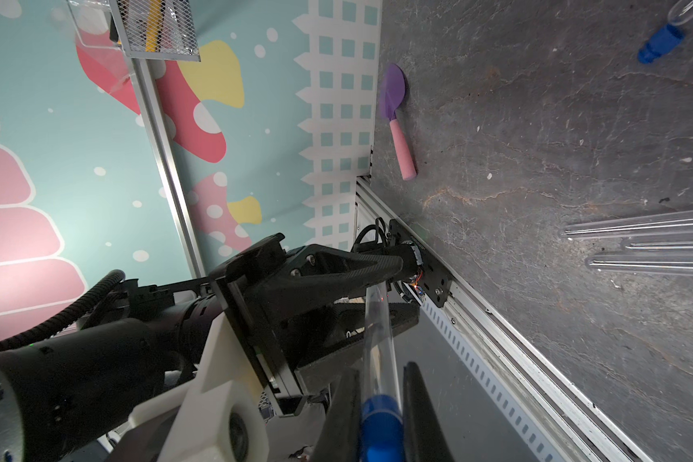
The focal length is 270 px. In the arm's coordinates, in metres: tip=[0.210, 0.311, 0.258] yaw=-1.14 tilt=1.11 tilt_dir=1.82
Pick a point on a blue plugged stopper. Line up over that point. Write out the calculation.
Blue plugged stopper: at (380, 433)
Going straight down, the gripper lands at: (682, 262)
Gap right in the image ~ 0.024 m, after correcting for the viewing angle (in raw pixels, the point is left of the landing spot)
Gap up in the image ~ 0.014 m, after correcting for the viewing angle (in raw pixels, the point is below the landing spot)
Image right, in the arm's axes = (cos(yaw), sin(yaw)) = (cos(-1.14), sin(-1.14)) = (0.418, -0.909)
Image up, in the arm's axes = (-sin(yaw), cos(yaw)) = (0.909, 0.418)
Move = gap right * image right + gap up * image up = 0.024 * (0.418, -0.909) + 0.014 * (0.909, 0.418) = (0.023, -0.016) m
New position = tip + move = (0.210, 0.311) + (0.023, -0.016) = (0.233, 0.295) m
Distance to move = sqrt(0.023**2 + (-0.016)**2) = 0.028 m
Lined up before the move (within 0.02 m)? 0.028 >= 0.02, so no
